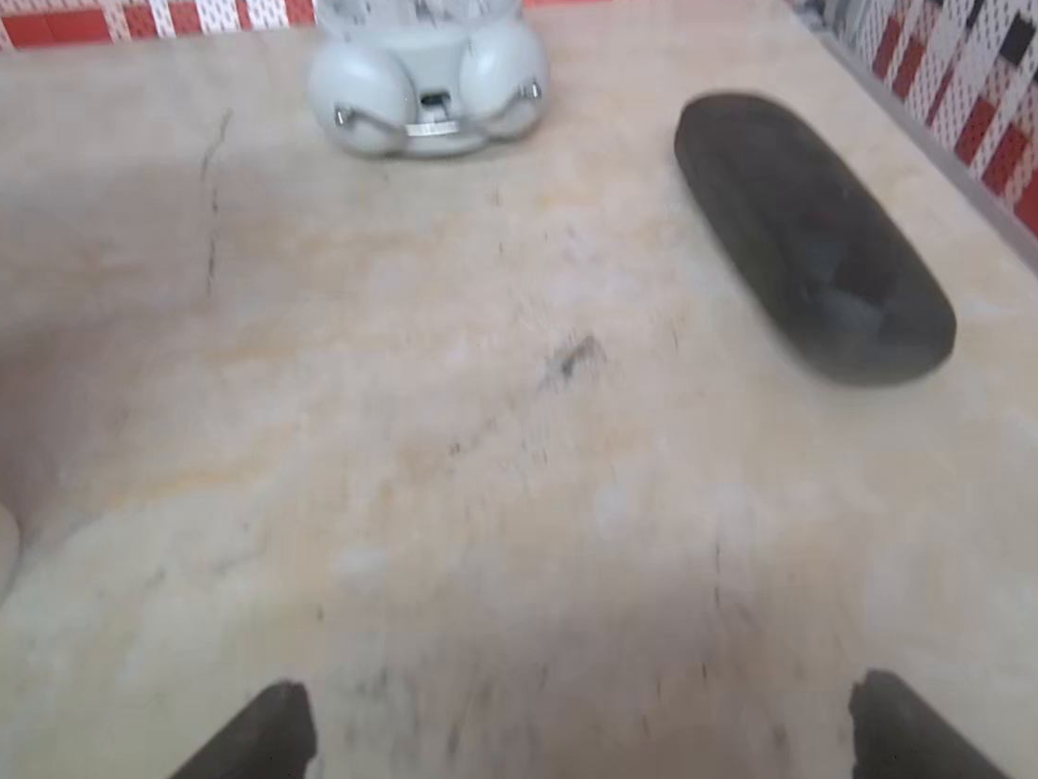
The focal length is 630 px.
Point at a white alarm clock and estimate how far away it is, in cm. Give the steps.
Location: (431, 62)
Edge pixels: (311, 66), (539, 40)
Size in the image = √((539 − 311)² + (66 − 40)²) = 229 px
Actual size ≈ 10.6 cm
Depth = focal length × actual size ÷ size in the image = 630 × 10.6 ÷ 229 = 29.2 cm
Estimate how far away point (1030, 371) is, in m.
0.24
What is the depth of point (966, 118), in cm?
40.6
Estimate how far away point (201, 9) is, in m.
0.46
